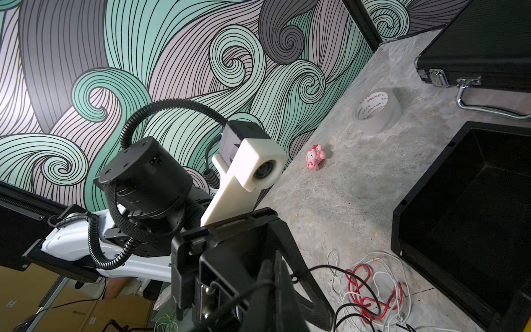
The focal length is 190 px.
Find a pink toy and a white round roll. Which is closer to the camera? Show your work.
Pink toy: at (316, 155), depth ≈ 51.4 cm
White round roll: at (380, 116), depth ≈ 40.6 cm
Depths: 40.6 < 51.4
Answer: white round roll
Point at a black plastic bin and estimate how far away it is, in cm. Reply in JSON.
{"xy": [461, 218], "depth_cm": 24.9}
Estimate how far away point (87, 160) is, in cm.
54.6
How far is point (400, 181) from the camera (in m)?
0.34
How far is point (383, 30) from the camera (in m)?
0.62
